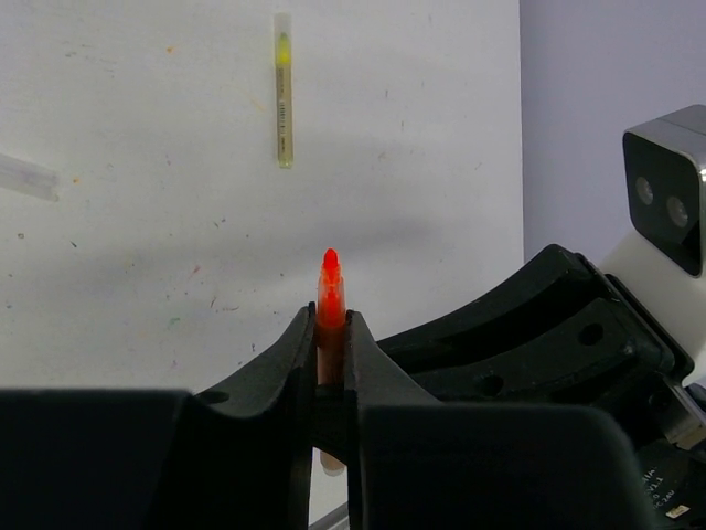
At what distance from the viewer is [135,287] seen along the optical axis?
28.4cm

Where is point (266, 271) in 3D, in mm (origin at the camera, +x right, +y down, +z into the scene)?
(-69, 3, 351)

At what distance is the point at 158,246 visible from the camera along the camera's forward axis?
0.29 m

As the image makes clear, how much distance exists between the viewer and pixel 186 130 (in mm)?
301

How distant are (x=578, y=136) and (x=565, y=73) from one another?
0.304 ft

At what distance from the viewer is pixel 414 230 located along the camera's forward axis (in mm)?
472

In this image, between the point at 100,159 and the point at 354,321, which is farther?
the point at 100,159

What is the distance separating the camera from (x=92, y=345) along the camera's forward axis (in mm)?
269

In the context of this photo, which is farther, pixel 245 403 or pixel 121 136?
pixel 121 136

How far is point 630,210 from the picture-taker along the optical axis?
155mm

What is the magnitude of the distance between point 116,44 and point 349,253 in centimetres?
24.0

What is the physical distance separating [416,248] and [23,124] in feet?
1.16

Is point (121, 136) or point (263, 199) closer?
point (121, 136)

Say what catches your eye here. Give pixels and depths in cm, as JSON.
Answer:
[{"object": "yellow pen", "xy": [285, 94], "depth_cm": 34.9}]

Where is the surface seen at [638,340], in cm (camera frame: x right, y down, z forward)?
(7.8, 2.0, 11.6)

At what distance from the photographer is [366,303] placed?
1.409 ft

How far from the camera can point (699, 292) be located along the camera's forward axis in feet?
0.42

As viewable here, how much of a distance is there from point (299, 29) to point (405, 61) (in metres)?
0.14
